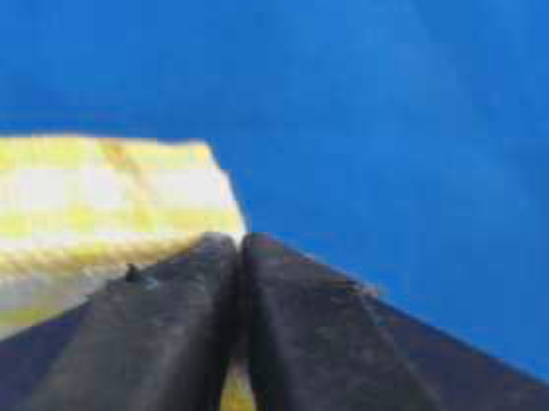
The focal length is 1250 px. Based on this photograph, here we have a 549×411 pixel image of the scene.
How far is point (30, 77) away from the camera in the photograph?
0.852 feet

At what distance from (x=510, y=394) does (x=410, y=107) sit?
0.19 metres

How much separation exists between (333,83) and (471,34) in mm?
36

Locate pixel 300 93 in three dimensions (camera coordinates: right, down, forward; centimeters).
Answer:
(0.6, -2.4, 27.4)

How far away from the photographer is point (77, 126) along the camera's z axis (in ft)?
0.85

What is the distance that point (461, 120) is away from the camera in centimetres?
28.1

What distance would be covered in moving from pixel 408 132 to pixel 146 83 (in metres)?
0.06

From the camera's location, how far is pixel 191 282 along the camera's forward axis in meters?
0.13

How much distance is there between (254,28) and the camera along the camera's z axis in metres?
0.28

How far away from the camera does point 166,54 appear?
0.27m

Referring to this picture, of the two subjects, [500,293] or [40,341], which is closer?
[40,341]

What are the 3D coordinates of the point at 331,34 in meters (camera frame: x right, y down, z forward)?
(0.013, -0.038, 0.280)

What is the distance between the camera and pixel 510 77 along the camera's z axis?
0.944ft

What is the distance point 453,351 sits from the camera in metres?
0.10

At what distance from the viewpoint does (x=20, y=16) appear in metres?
0.26

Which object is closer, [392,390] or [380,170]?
[392,390]

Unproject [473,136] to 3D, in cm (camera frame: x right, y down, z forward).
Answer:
(4.4, -1.5, 28.1)

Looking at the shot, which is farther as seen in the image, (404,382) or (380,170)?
(380,170)

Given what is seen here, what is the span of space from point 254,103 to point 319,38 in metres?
0.02

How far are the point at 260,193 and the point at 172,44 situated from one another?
38mm
